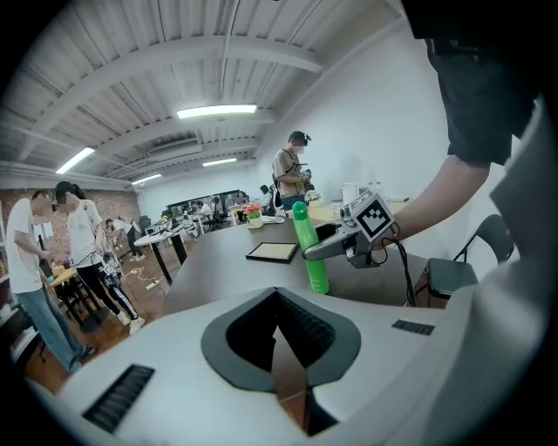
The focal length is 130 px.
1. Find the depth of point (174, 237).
It's 1.66 metres away.
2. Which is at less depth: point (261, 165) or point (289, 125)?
Point (289, 125) is the nearer one.
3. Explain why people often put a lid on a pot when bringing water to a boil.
A lid traps heat and steam, so the water boils faster and uses less energy.
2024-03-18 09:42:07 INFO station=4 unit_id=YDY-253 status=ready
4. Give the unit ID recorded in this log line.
YDY-253
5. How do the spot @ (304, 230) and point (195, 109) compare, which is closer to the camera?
Should be the spot @ (304, 230).
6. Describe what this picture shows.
A wide-angle view of a bright workshop-like room shows an arm with a gripper device at a bright green cylinder over a dark table, with several people standing in the background.
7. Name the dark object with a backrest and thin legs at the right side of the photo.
It is a dark folding chair.
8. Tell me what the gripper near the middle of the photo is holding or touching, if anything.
The gripper is holding or touching a bright green cylindrical object.
